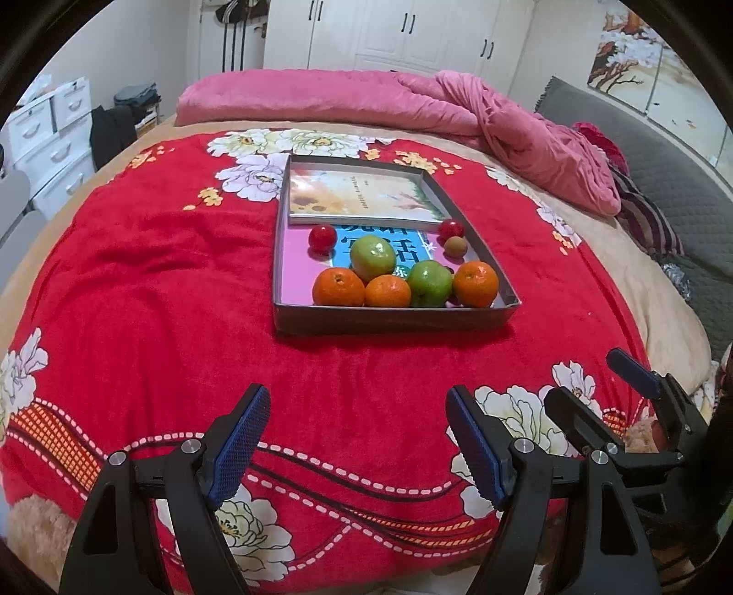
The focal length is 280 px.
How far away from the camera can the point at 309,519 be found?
0.471ft

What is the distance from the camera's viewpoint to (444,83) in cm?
80.7

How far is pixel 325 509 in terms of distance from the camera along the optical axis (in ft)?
0.49

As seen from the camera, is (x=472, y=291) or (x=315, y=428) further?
(x=472, y=291)

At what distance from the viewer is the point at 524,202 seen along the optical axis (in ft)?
1.52

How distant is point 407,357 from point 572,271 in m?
0.35

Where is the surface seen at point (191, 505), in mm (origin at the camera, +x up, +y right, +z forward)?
(-49, -43, 49)

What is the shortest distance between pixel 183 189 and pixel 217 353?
0.27m

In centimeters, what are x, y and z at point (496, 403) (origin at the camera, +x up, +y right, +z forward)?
(-7.7, 11.5, 21.3)

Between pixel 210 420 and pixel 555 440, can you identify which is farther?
pixel 555 440

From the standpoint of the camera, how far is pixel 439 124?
69.2 centimetres

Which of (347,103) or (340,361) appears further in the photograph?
(347,103)

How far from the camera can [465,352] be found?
0.24 meters

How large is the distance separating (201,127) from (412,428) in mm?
813

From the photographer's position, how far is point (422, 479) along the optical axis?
170 mm

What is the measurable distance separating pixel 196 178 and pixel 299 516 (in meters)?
0.43

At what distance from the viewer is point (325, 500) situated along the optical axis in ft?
0.50
